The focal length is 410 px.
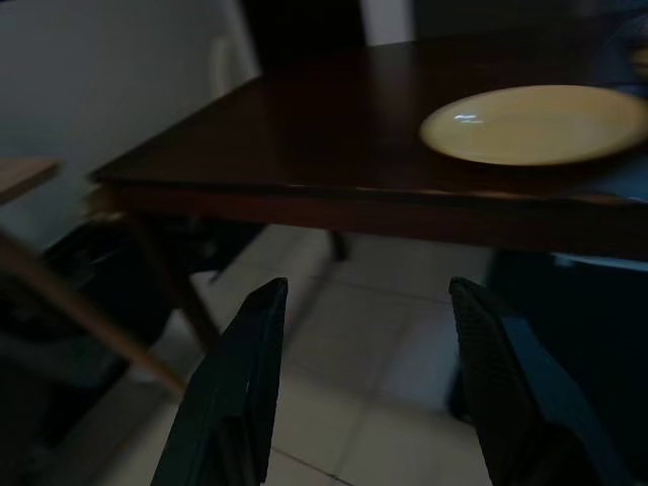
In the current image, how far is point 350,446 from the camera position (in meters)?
0.879

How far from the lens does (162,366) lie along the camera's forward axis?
3.208 feet

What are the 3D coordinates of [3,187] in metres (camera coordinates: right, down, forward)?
(-0.502, -0.078, 0.640)

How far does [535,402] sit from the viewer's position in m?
0.068

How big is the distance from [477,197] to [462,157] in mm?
47

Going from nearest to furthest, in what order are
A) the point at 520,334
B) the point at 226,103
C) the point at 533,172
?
1. the point at 520,334
2. the point at 533,172
3. the point at 226,103

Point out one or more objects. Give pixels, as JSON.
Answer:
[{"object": "plate", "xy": [538, 125]}]

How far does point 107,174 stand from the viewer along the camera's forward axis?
2.253 ft

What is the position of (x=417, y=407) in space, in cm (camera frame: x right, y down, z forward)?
(21.0, 37.8, 90.7)

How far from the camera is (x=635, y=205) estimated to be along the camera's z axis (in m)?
0.322

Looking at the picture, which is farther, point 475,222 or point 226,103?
point 226,103

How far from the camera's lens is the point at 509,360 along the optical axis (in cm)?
7.5

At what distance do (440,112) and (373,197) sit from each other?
16.8cm

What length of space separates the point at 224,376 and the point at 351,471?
890mm

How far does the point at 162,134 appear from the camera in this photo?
0.813m

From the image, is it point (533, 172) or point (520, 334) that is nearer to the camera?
point (520, 334)

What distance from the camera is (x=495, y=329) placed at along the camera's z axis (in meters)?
0.082

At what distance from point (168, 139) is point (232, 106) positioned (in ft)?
0.501
